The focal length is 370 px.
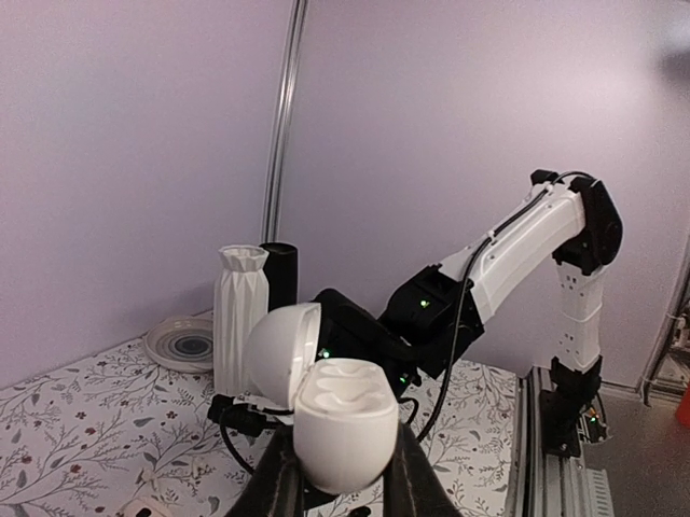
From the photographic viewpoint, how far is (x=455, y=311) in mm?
299

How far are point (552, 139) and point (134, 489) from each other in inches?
36.00

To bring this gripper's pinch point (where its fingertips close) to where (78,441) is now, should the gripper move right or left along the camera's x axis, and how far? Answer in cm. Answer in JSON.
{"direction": "left", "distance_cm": 35.1}

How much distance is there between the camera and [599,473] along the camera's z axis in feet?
1.311

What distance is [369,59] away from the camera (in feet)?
2.629

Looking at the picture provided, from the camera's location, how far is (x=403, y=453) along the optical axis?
7.7 cm

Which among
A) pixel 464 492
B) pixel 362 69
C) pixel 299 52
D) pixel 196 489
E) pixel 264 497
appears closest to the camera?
pixel 264 497

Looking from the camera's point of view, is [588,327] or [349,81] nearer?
[588,327]

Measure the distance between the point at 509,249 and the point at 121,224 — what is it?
613mm

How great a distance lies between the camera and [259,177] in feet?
3.000

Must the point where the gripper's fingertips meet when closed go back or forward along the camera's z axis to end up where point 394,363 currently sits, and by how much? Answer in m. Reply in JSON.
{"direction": "forward", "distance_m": 0.212}

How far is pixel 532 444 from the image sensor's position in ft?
1.599

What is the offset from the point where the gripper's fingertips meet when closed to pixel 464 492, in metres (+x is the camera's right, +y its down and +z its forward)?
(0.159, 0.259, 0.298)

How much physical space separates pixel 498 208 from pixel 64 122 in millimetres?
826

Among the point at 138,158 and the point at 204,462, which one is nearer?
the point at 204,462

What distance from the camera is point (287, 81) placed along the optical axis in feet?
2.921

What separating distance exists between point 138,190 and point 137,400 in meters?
0.368

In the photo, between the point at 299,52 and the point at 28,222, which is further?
the point at 299,52

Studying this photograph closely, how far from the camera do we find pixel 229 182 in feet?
2.684

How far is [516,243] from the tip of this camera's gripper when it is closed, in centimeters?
29.3

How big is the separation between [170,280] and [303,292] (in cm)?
37.4

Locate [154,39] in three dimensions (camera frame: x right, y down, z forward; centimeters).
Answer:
(-33.9, -38.9, 52.9)

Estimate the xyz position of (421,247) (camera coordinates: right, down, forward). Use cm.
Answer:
(18.0, -1.5, 82.3)

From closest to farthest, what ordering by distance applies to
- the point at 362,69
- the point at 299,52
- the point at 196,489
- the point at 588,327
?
the point at 196,489
the point at 588,327
the point at 362,69
the point at 299,52

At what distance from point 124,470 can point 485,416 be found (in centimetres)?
56.1

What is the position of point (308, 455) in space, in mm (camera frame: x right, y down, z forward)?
(-7, 43, 71)

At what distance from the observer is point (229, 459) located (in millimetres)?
409
